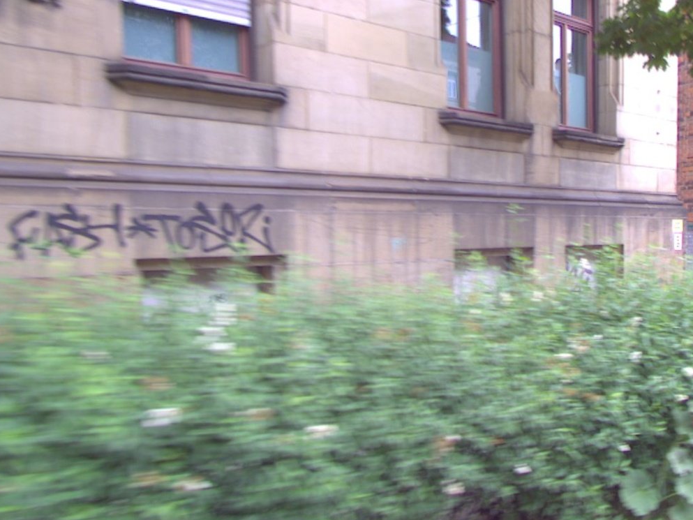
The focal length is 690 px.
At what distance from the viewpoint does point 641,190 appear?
27.4ft

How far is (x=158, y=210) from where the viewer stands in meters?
4.75

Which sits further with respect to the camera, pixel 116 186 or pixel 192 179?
pixel 192 179

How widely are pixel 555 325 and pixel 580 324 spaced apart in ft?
0.35

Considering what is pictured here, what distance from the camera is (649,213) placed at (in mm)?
8300

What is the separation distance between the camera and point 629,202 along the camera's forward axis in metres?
8.07

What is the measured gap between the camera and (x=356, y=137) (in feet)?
19.1

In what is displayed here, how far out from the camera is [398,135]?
605cm

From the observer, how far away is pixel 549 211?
23.5 ft

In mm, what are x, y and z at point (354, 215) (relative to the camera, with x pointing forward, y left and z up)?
(5684, -72, 347)

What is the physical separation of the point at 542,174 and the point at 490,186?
34.7 inches

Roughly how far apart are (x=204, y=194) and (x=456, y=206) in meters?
2.47

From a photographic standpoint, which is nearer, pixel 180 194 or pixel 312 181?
pixel 180 194

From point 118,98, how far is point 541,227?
4.34 metres

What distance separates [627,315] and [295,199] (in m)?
3.11

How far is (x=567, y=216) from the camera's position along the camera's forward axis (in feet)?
24.1

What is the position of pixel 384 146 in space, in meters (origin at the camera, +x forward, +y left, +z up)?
(5.98, -0.33, 0.93)

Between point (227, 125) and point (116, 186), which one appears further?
point (227, 125)

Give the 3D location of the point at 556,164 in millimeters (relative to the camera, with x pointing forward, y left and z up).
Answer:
(7362, -2271, 992)

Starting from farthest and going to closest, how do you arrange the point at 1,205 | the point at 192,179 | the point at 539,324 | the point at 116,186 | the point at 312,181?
the point at 312,181 → the point at 192,179 → the point at 116,186 → the point at 1,205 → the point at 539,324

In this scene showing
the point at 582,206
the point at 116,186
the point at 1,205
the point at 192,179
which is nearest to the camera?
the point at 1,205

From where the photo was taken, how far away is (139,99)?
15.6 feet

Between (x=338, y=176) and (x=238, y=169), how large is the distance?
92cm
